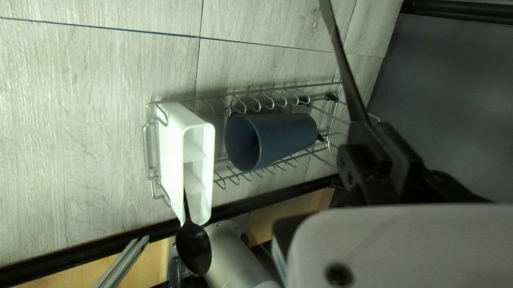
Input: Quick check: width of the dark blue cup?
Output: about 7.8 cm
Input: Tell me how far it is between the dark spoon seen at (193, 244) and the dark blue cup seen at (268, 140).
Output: about 17.5 cm
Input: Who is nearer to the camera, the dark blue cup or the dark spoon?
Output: the dark spoon
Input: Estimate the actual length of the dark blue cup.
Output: about 15.8 cm
